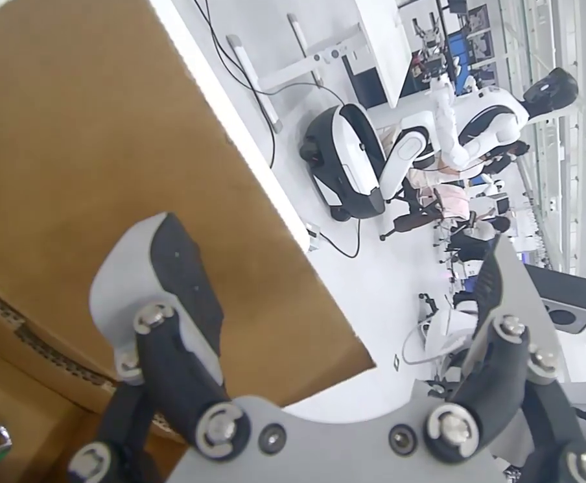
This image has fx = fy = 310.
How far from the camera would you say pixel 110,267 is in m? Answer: Approx. 0.09 metres.
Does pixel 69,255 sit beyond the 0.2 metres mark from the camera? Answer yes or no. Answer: No.
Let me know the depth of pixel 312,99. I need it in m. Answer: Approx. 1.98 metres.
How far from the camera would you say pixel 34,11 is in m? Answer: Approx. 0.09 metres.
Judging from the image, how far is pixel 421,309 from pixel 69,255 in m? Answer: Approx. 3.72 metres.
